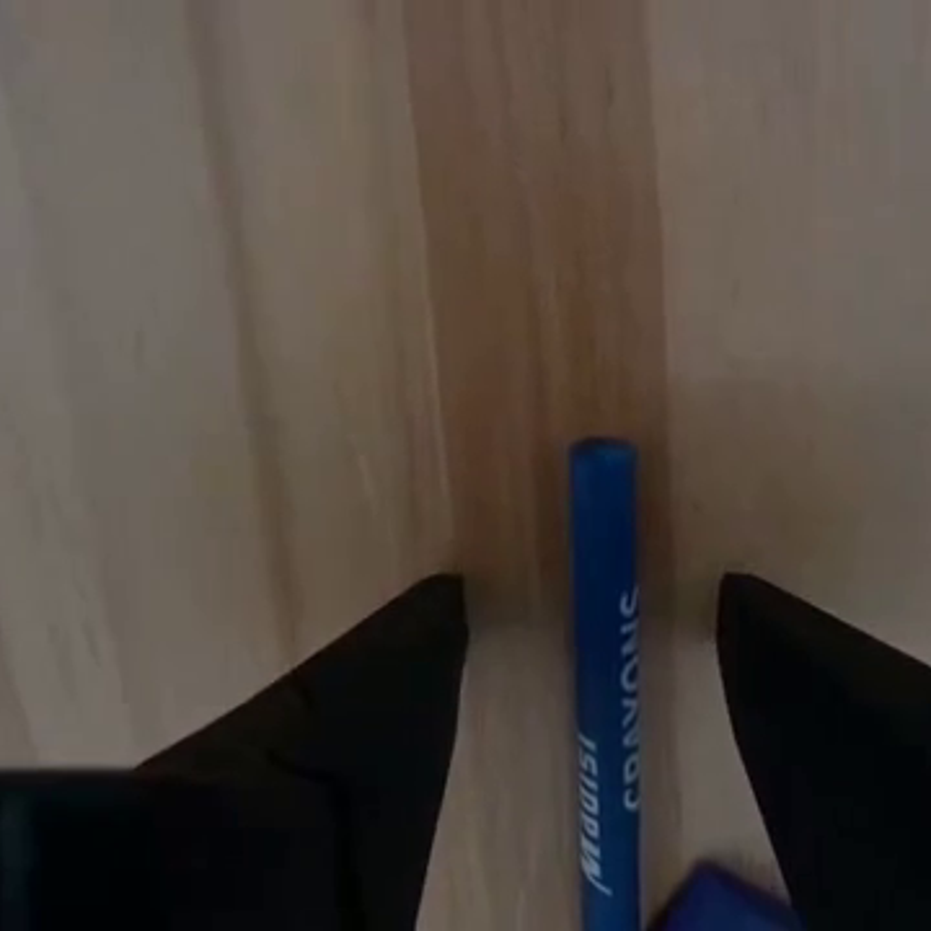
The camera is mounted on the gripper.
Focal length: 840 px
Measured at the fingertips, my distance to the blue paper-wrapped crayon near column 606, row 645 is 0.4 in.
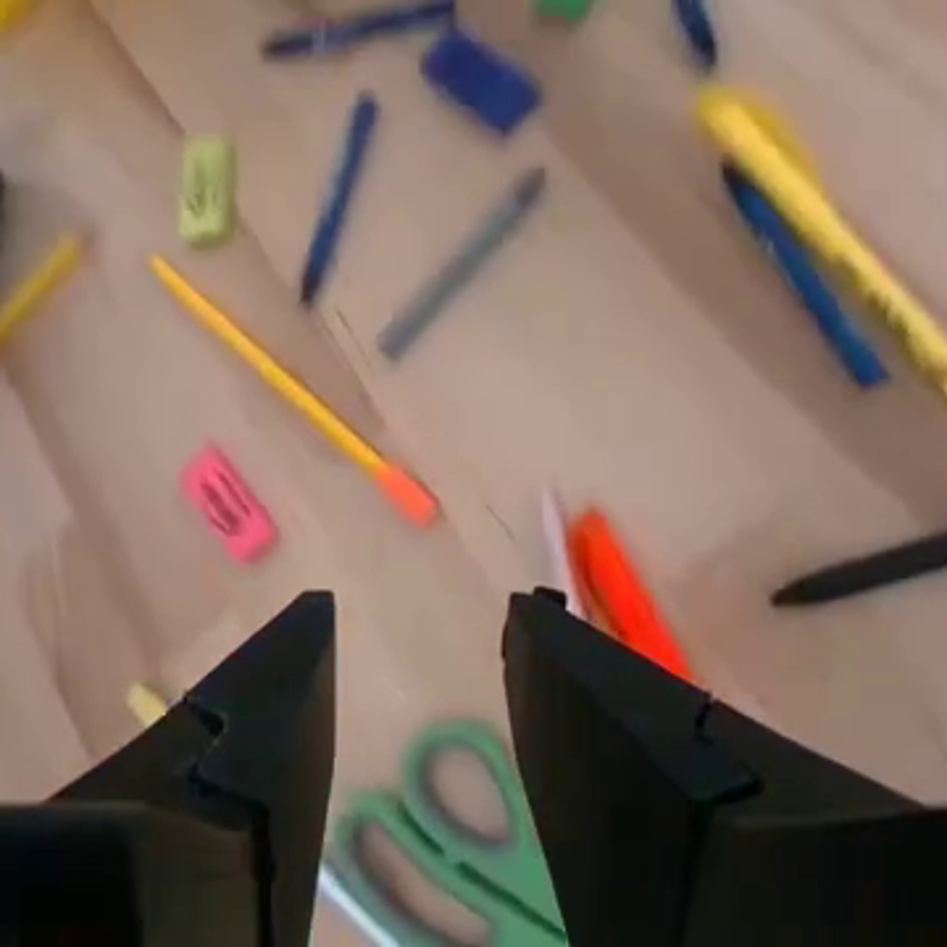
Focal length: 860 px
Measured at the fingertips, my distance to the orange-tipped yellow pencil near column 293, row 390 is 9.4 in.
